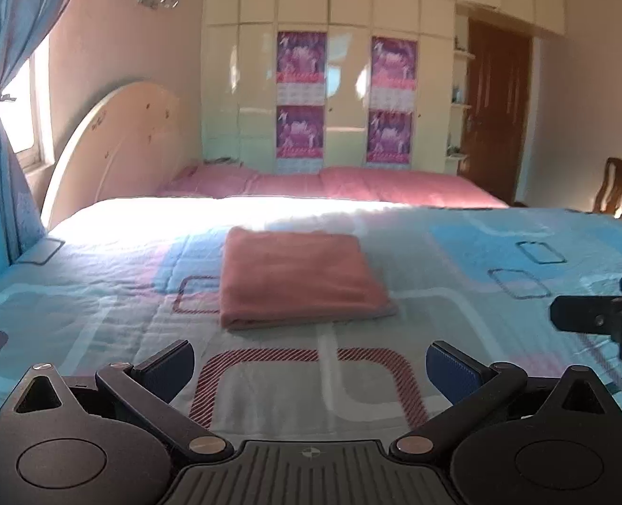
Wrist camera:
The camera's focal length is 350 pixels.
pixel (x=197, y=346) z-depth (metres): 0.44
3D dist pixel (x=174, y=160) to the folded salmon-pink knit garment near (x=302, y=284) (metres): 1.70
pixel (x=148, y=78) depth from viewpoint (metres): 1.58
